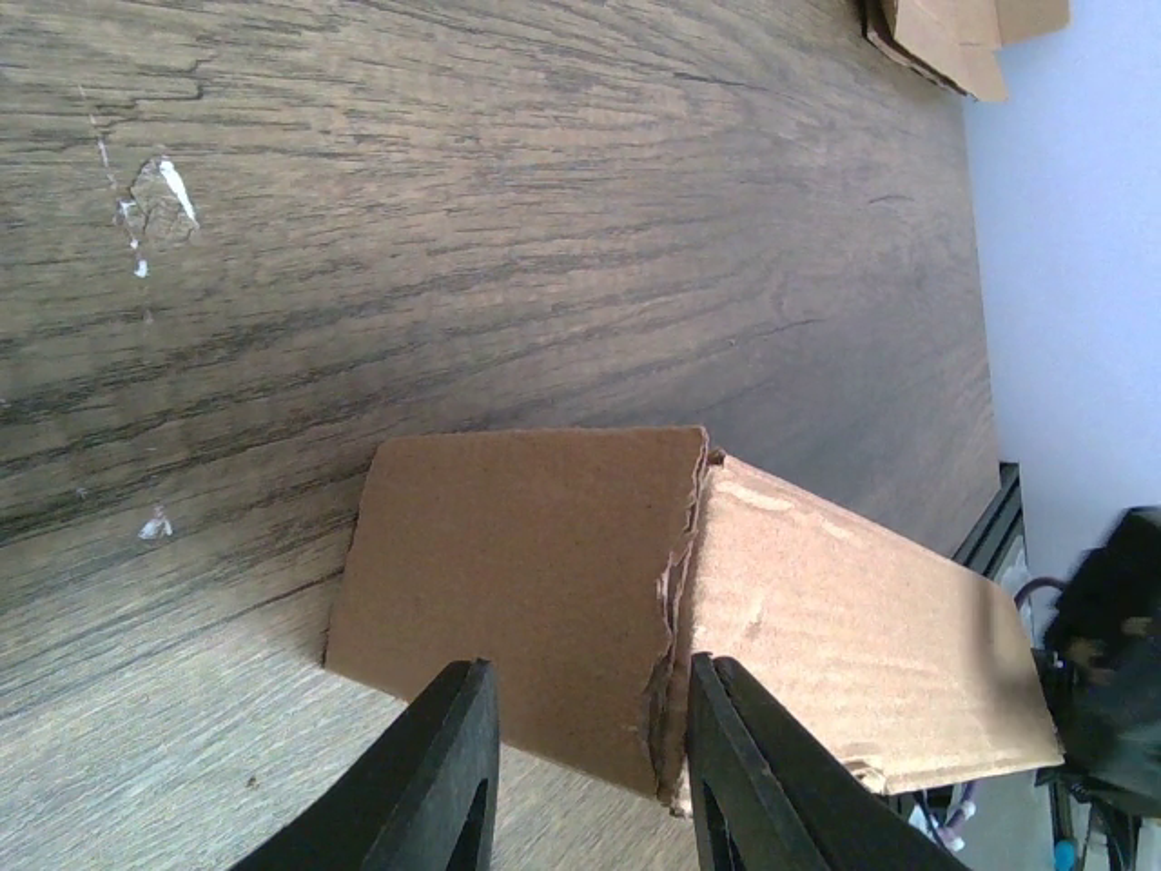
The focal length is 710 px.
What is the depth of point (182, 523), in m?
0.13
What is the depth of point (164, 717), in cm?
13.0
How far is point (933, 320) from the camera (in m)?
0.48
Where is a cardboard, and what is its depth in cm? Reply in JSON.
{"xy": [577, 557], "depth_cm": 11.0}
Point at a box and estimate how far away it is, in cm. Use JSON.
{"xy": [949, 40], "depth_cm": 50.4}
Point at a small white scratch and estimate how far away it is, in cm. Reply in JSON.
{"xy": [167, 167], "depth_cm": 13.3}
